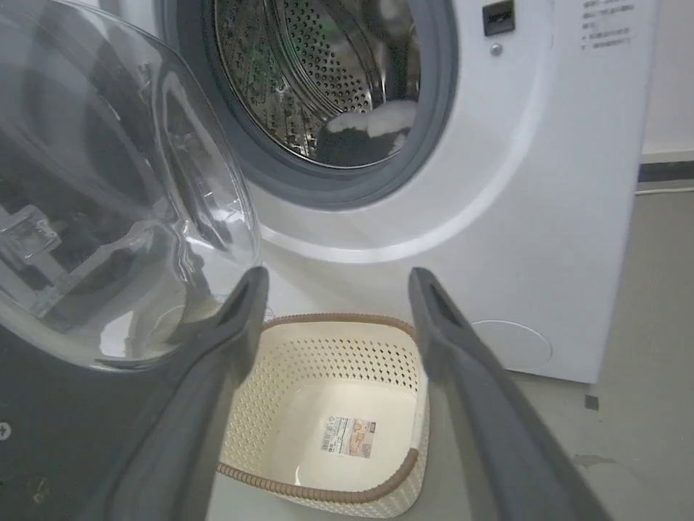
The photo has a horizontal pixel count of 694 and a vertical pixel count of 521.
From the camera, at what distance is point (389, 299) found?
20.87 inches

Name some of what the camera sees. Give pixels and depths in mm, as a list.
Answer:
- white machine (520,180): 332 mm

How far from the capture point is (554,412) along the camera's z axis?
19.83 inches

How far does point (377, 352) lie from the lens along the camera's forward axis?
56.0 cm

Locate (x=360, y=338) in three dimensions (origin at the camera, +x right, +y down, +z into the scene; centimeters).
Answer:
(2.0, 12.1, 55.6)

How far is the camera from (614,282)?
0.365 meters

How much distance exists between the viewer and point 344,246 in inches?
20.13

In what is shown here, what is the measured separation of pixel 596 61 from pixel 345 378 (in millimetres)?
538

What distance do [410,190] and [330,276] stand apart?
7.82 inches

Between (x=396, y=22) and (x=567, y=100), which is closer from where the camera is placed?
(x=567, y=100)

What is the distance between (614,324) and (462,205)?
38.7 cm

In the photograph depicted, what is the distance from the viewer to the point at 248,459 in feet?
1.726

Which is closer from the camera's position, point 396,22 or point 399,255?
point 399,255

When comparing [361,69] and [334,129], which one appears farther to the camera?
[361,69]

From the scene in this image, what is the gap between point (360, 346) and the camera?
22.39 inches

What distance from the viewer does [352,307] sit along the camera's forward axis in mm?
581

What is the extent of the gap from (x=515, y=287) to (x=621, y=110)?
0.213 meters

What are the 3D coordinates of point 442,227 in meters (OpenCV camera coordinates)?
(0.111, -0.038, 0.418)
